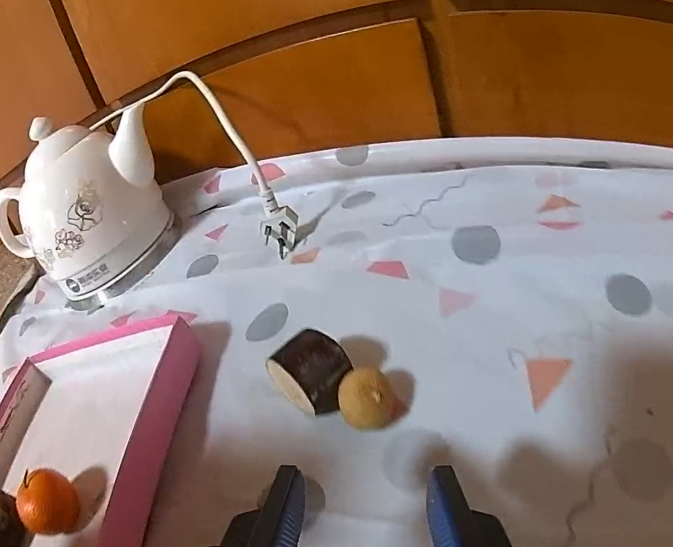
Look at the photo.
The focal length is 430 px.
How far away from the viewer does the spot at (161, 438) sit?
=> The spot at (161, 438) appears at a camera distance of 20.2 cm.
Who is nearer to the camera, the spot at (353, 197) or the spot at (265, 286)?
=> Looking at the spot at (353, 197) and the spot at (265, 286), what sits nearer the lens is the spot at (265, 286).
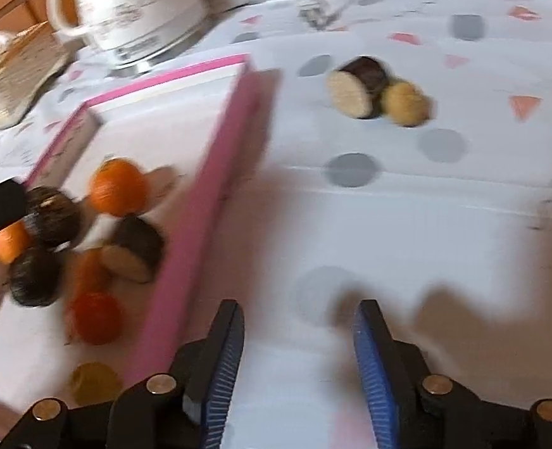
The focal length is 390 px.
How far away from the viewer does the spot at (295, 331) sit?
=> The spot at (295, 331) appears at a camera distance of 17.0 cm.
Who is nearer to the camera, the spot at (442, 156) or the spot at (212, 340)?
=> Looking at the spot at (442, 156) and the spot at (212, 340), what sits nearer the lens is the spot at (212, 340).
